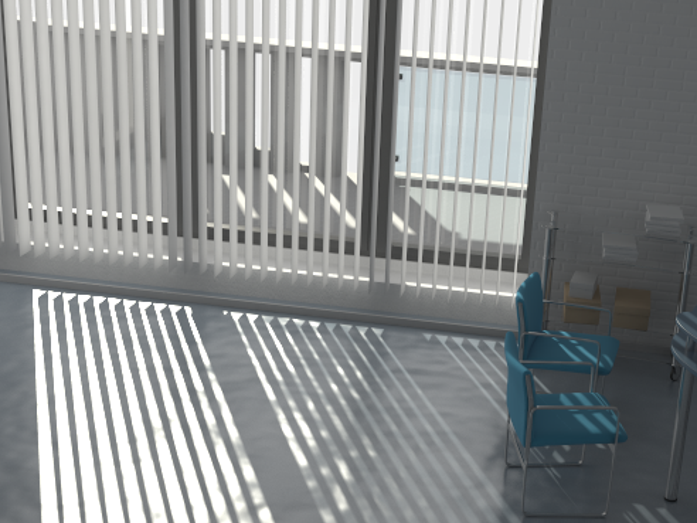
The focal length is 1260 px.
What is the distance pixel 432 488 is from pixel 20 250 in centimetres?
376

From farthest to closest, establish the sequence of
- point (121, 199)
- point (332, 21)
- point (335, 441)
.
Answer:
point (121, 199) > point (332, 21) > point (335, 441)

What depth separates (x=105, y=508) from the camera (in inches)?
219

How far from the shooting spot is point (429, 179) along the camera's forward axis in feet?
26.8

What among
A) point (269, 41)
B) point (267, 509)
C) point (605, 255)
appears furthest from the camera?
point (269, 41)

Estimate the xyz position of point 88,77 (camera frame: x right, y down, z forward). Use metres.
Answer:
(-1.57, -1.11, 7.94)

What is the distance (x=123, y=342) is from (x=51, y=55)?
220 centimetres

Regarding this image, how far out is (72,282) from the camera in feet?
27.1

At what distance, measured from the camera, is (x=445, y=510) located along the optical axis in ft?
18.3

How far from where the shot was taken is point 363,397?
6.77 meters

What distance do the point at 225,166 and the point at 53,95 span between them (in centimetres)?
123

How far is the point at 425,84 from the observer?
801 centimetres

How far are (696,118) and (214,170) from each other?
2928 mm

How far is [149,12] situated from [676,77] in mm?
3129

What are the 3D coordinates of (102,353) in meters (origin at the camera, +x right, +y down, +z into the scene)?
(-1.38, 0.53, 7.26)

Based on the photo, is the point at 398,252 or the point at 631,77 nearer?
the point at 631,77

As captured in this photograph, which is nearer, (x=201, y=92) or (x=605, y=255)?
(x=605, y=255)

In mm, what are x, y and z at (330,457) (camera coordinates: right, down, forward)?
(-85, 948, 6078)

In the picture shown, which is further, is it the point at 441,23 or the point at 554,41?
the point at 441,23

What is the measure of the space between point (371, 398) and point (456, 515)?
1.32 meters

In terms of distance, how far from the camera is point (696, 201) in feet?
23.7

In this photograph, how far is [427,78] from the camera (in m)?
8.00

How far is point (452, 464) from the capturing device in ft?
19.8
